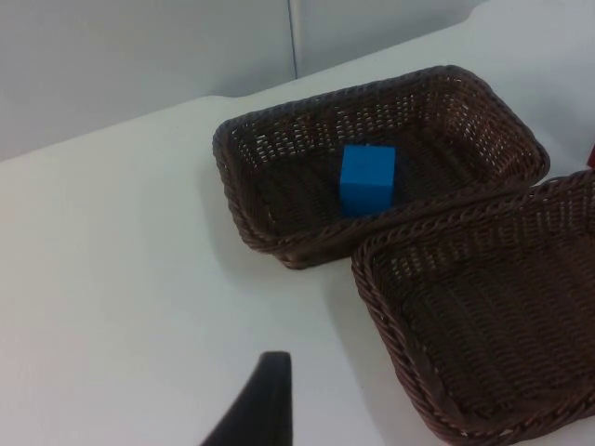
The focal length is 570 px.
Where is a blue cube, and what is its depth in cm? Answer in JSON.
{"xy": [368, 164], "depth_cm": 53.8}
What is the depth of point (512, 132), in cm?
55.9
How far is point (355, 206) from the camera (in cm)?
55.1
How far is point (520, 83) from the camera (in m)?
0.713
